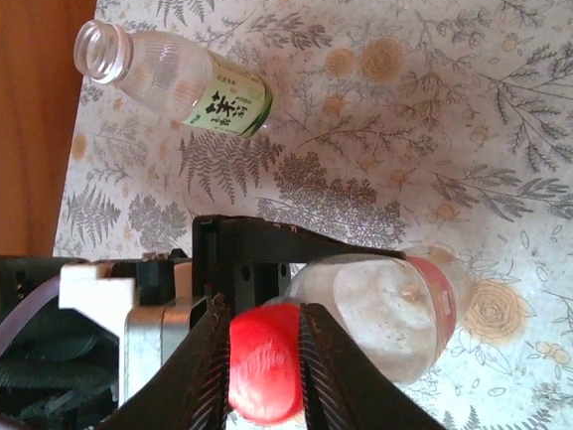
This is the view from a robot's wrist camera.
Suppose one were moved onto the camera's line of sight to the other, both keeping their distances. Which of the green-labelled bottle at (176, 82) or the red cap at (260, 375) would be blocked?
The green-labelled bottle

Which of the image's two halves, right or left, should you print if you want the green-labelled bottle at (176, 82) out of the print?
Right

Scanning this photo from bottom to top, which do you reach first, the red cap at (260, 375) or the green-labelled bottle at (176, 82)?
The red cap

